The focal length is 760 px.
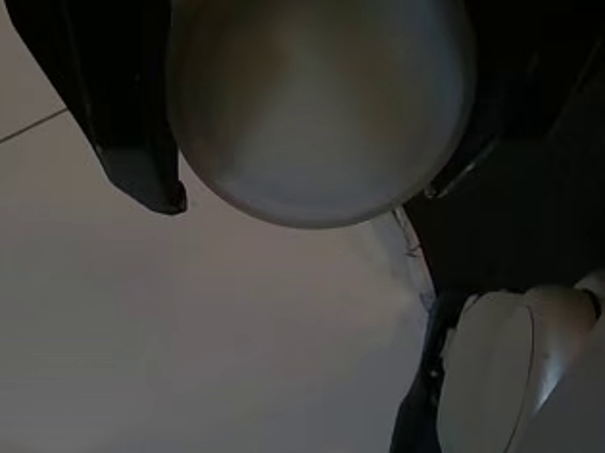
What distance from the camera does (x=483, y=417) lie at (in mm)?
311

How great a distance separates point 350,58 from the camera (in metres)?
0.09

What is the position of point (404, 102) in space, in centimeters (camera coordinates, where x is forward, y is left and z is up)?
(9.2, -1.2, 1.4)

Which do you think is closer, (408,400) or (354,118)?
(354,118)

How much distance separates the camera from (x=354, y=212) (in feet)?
0.32

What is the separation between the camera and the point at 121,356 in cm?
60.1

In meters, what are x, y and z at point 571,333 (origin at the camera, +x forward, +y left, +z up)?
(0.257, -0.088, -0.036)

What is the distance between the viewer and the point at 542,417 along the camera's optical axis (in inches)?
9.37

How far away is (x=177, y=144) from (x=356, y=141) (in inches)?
0.86

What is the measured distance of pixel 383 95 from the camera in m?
0.09

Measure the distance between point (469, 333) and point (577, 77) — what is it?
31.2cm

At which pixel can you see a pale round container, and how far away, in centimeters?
[321,47], 8.8 centimeters

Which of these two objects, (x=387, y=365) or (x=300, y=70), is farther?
(x=387, y=365)

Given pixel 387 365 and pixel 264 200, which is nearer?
pixel 264 200

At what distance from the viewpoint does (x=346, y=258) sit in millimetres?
616

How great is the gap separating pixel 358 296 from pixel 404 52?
1.714 feet

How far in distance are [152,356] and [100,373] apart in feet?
0.15

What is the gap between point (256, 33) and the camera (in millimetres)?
87
